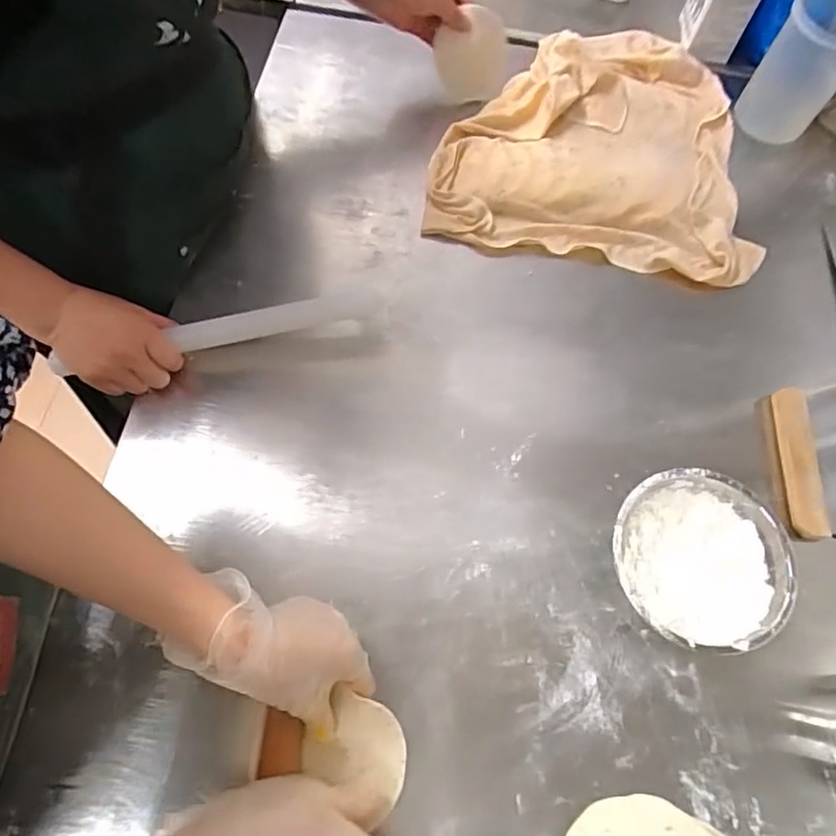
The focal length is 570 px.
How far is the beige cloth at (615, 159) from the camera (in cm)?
68.4
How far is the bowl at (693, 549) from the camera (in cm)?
50.1
